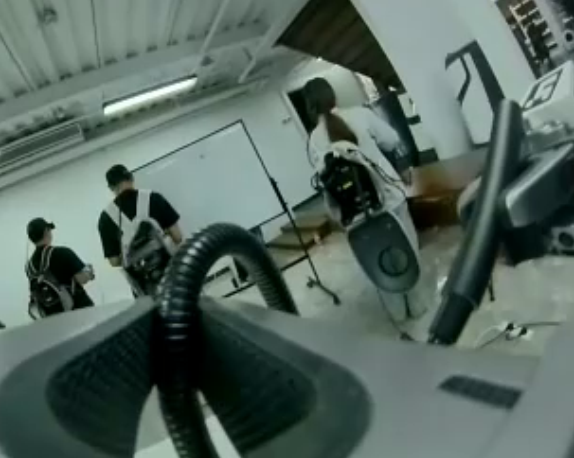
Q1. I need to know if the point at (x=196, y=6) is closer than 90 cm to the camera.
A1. nope

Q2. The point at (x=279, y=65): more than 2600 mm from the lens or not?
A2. yep

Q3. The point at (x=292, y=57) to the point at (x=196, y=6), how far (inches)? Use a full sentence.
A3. A string stretched from the point at (x=292, y=57) to the point at (x=196, y=6) would measure 103.5 in.

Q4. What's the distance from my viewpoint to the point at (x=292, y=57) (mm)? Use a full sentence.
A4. In this image, the depth of the point at (x=292, y=57) is roughly 4407 mm.

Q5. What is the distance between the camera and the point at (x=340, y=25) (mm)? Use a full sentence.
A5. Relative to the camera, the point at (x=340, y=25) sits at a depth of 3455 mm.

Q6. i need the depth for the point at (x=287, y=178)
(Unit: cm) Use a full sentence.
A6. The point at (x=287, y=178) appears at a camera distance of 492.4 cm.

